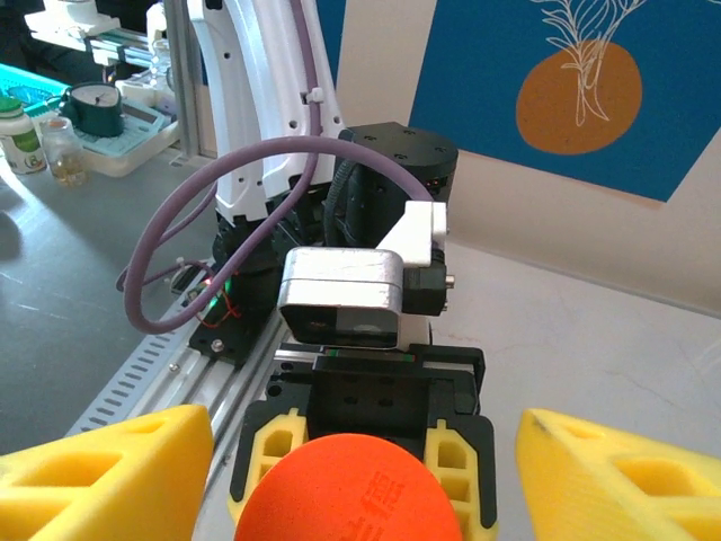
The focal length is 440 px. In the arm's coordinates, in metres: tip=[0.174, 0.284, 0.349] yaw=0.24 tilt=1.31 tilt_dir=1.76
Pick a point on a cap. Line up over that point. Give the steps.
Cap: pixel (352, 490)
Spot straight below the gripper: (353, 460)
Gap right in the picture ≈ 0.001 m
Gap up in the picture ≈ -0.006 m
Picture right, in the arm's axes = (cos(yaw), sin(yaw)) = (cos(0.24), sin(0.24)) = (0.971, 0.238)
Picture up, in the arm's axes = (-sin(yaw), cos(yaw)) = (-0.238, 0.971)
Move = gap right × picture right + gap up × picture up = 0.001 × (0.971, 0.238) + (-0.006) × (-0.238, 0.971) = (0.002, -0.006) m
Target = tip + move = (0.174, 0.284) + (0.002, -0.006) = (0.176, 0.278) m
Length of the move = √(0.002² + (-0.006)²) = 0.006 m
Lined up to begin with (within 0.02 m)? 0.006 < 0.02, so yes
